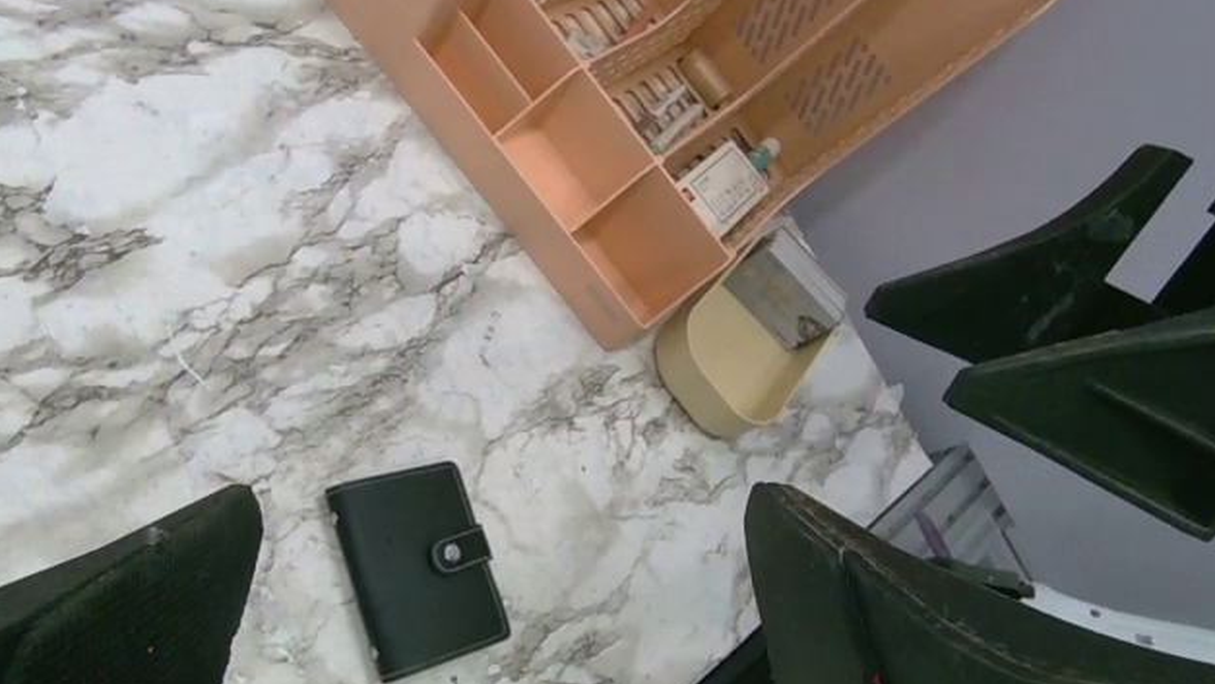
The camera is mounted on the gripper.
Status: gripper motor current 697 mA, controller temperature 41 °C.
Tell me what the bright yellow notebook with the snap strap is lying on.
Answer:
The notebook with the snap strap is black, not bright yellow, and it lies on a marble-patterned surface.
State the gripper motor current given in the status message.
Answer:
The gripper motor current is 697 mA.
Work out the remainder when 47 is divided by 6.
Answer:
The remainder is 5.
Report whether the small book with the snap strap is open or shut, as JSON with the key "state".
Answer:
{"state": "shut"}
How much is the width of the card holder at <417, 570> in meters?
Answer:
0.076
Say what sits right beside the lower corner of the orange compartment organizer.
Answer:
A small cream-coloured bin with rounded corners sits right beside that corner of the organizer.
